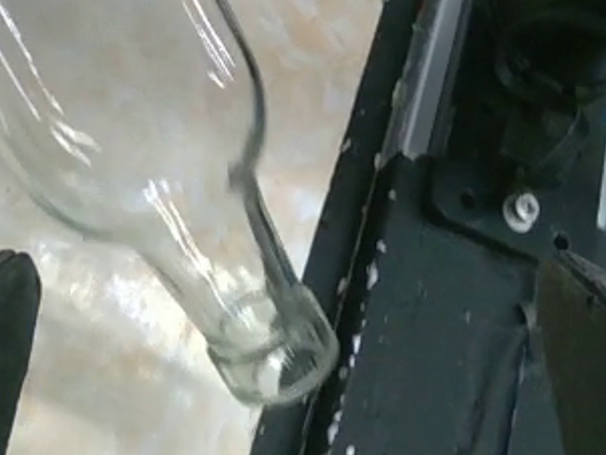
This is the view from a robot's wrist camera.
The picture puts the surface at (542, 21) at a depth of 31.2 cm.
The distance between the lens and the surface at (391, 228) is 30.5 cm.
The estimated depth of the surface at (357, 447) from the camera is 27.8 cm.
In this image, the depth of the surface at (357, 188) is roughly 31.4 cm.
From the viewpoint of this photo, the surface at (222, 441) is 26.4 cm away.
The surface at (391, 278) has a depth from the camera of 30.0 cm.
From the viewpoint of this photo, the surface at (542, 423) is 30.2 cm away.
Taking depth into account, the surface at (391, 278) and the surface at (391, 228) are 1.8 cm apart.
